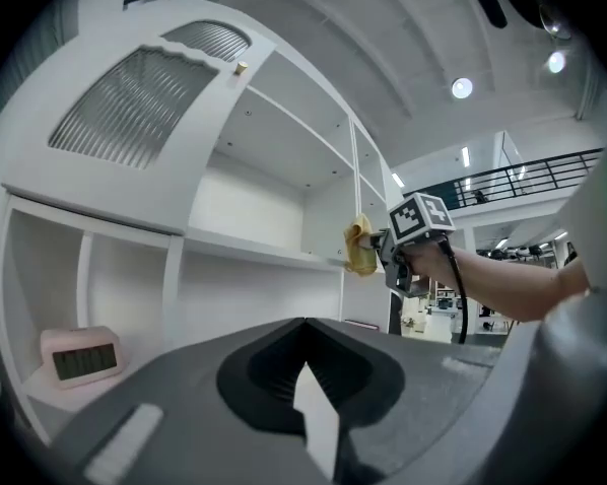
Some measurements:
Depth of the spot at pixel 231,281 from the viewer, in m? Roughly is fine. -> 0.42 metres.
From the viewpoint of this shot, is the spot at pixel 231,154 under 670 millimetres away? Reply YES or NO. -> YES.
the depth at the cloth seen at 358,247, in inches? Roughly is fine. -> 14 inches.
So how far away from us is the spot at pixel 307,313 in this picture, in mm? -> 597 millimetres.
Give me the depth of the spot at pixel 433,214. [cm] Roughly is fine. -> 18 centimetres.
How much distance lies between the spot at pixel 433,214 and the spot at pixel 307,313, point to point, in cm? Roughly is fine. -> 56 centimetres.
